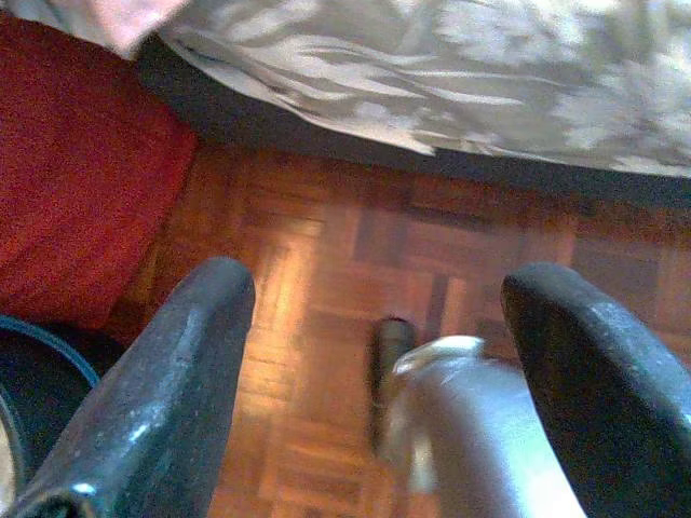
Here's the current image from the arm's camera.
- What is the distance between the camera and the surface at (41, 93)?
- It's about 41.4 centimeters away.
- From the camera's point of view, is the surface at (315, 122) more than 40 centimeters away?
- Yes
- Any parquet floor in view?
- Yes
